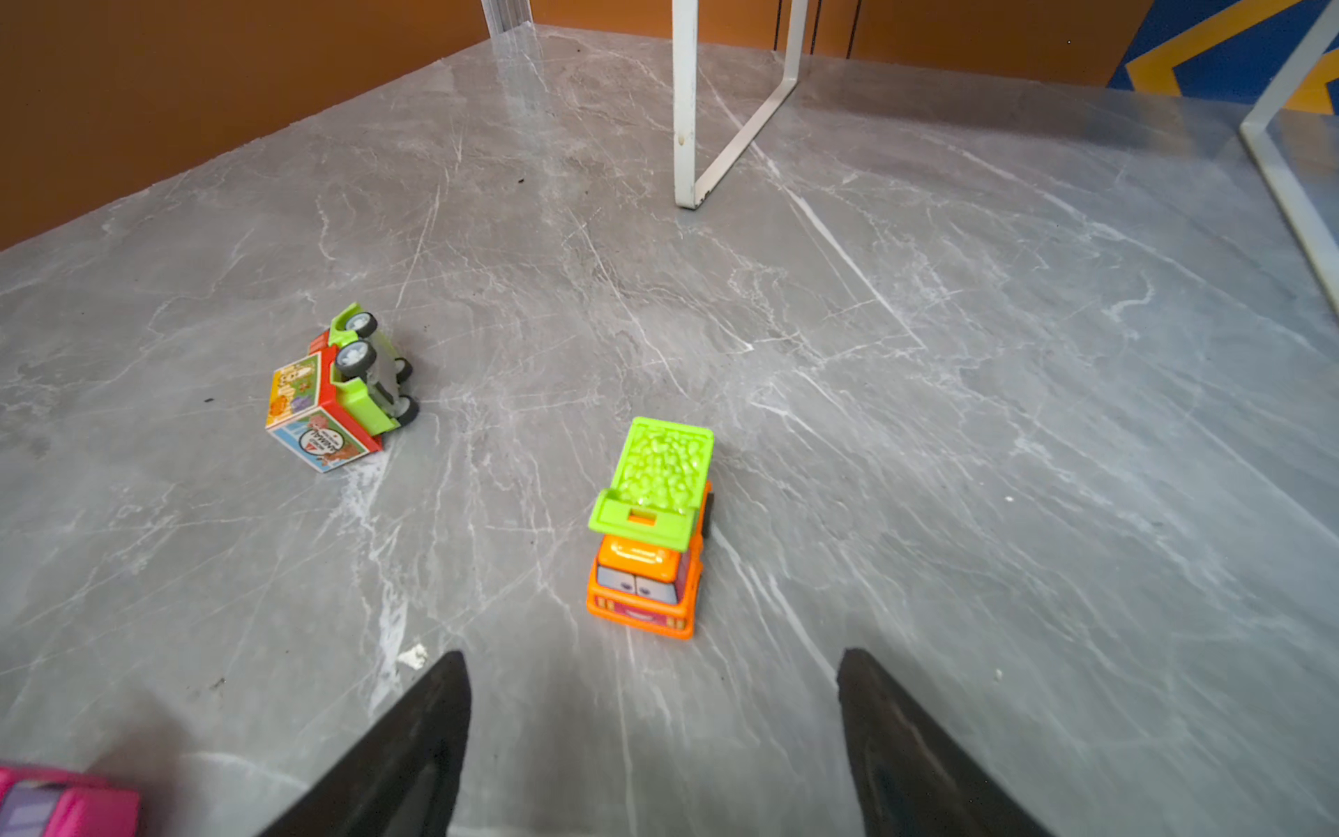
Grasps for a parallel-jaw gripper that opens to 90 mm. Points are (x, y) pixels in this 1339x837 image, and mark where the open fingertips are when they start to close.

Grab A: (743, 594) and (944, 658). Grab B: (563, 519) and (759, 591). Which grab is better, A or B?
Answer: B

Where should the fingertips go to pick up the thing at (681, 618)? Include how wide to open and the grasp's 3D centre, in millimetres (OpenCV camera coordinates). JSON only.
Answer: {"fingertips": [[583, 514], [743, 559]], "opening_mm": 49, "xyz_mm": [2, 36, 138]}

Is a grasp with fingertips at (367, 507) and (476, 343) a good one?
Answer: No

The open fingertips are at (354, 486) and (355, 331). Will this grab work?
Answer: Yes

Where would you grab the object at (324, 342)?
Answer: [[259, 458], [431, 351]]

